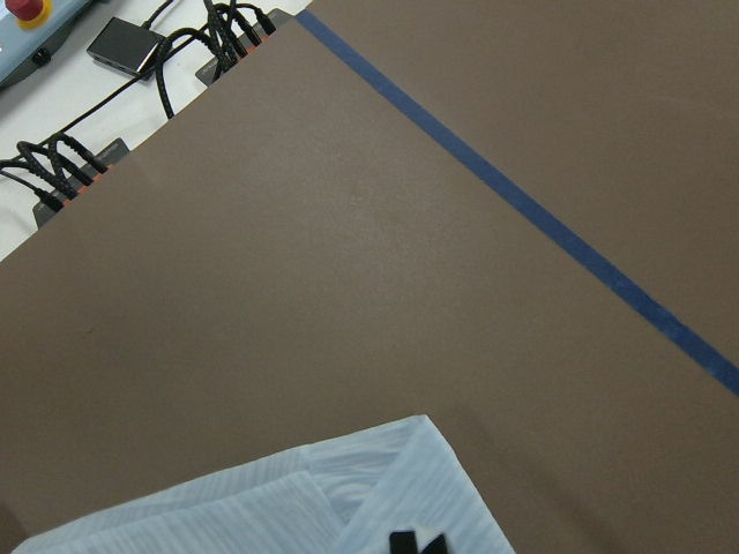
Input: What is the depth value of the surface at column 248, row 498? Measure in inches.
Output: 9.7 in, roughly.
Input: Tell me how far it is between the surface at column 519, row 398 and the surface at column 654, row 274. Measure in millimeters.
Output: They're about 87 mm apart.
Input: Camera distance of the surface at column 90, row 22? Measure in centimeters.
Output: It's about 52.3 cm away.
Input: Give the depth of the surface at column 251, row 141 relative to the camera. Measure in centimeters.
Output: Estimated at 31.7 cm.
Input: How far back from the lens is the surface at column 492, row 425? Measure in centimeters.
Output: Depth: 24.1 cm.
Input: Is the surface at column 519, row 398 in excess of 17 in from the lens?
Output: nope
